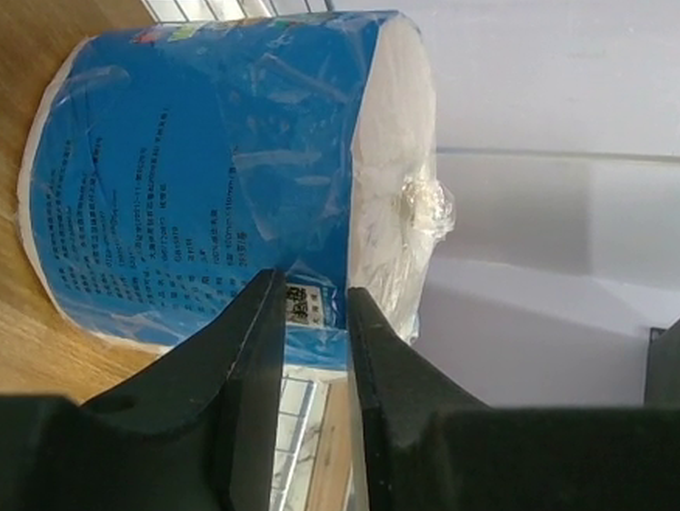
* **depth to the blue-wrapped roll at x=201, y=180:** 15.0 centimetres
* **farther from lens, the surface at x=393, y=64 or the surface at x=441, y=66:** the surface at x=441, y=66
* **Euclidean distance the blue-wrapped roll at x=201, y=180 to the surface at x=441, y=66:** 25.6 centimetres
* **the surface at x=416, y=173 to the surface at x=160, y=258 straight line:** 7.6 centimetres
* **the surface at x=44, y=111 depth estimate:** 17.2 centimetres
* **camera range to the surface at x=270, y=300:** 12.4 centimetres
* **the surface at x=480, y=493 range from camera:** 3.2 centimetres
* **depth of the surface at x=160, y=258:** 15.8 centimetres
